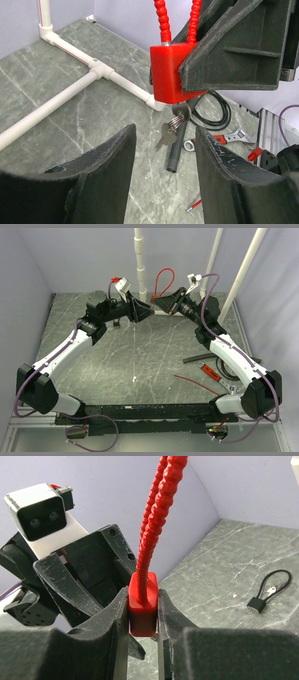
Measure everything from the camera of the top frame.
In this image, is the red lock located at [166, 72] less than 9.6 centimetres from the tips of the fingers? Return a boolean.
True
